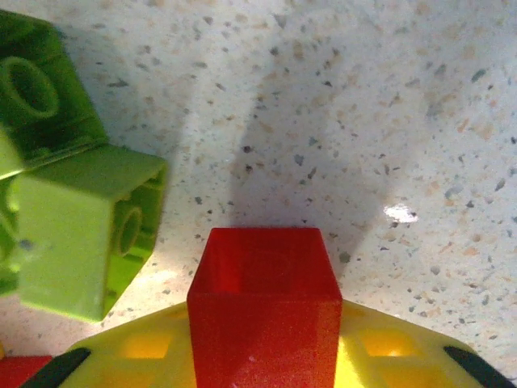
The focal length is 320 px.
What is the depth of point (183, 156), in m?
0.089
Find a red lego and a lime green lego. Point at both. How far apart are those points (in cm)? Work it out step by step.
Red lego: at (264, 301), depth ≈ 7.0 cm
Lime green lego: at (89, 224), depth ≈ 6.3 cm
Difference in the image plane ≈ 3.9 cm
Depth difference = 7.0 - 6.3 = 0.7 cm
Straight-line distance = √(difference in the image plane² + depth difference²) = √(3.9² + 0.7²) = 4.0 cm
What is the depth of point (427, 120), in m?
0.081
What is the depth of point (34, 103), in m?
0.069
